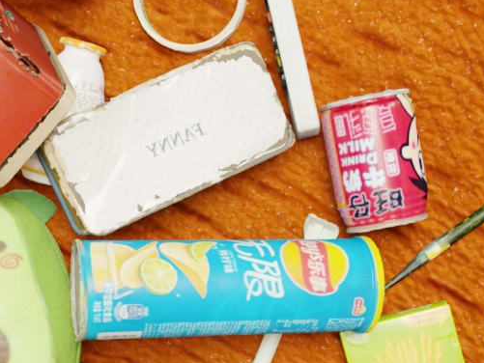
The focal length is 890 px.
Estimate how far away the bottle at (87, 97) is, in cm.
66.7
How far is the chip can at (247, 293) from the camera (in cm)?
61.8
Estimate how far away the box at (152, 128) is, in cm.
62.9
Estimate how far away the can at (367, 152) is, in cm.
63.9
